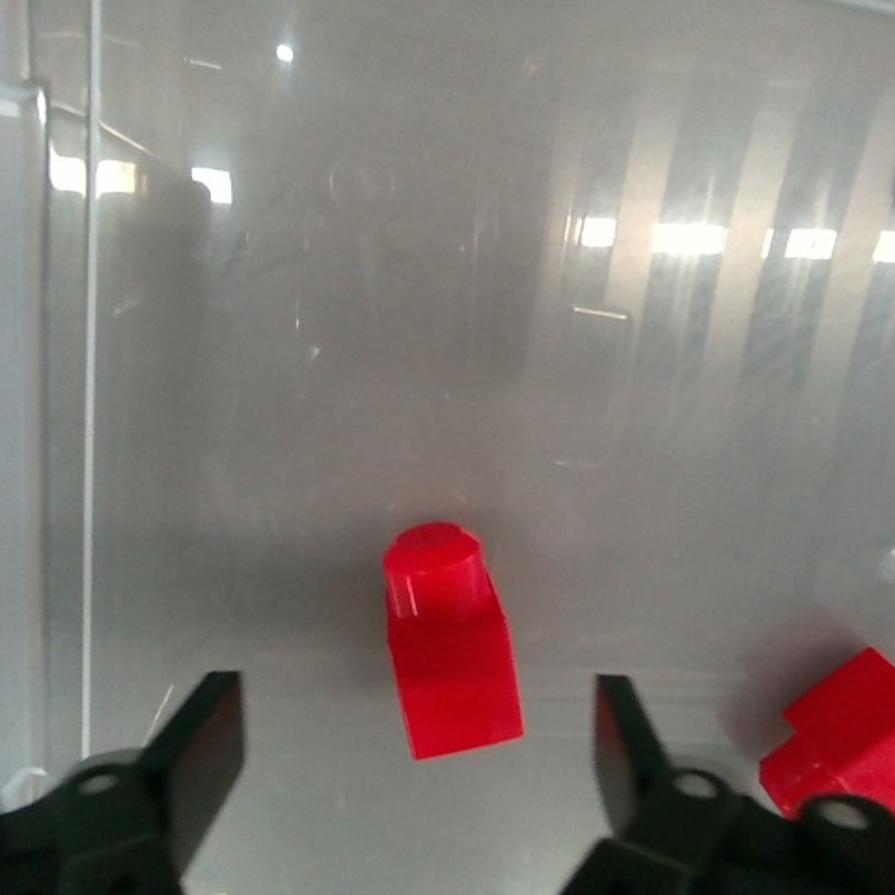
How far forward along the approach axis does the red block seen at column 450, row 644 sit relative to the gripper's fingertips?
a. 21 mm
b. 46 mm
a.

